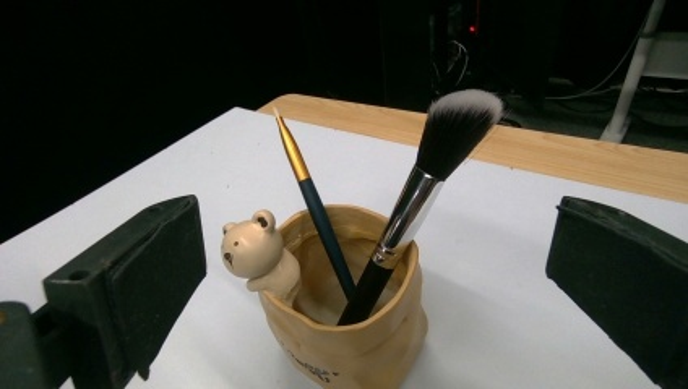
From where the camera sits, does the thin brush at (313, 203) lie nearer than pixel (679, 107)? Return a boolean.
true
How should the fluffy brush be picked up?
Grip it by its handle or metal collar and lift it straight up, keeping clear of the soft bristles.
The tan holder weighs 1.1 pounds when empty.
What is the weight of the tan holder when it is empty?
The empty tan holder weighs 1.1 pounds.
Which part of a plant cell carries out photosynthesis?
The chloroplast
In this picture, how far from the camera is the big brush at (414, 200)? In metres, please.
0.145 metres
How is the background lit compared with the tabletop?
The background is mostly very dark, while the tabletop is much brighter.
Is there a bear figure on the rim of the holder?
Yes, a small bear figure is attached to the rim of the holder.
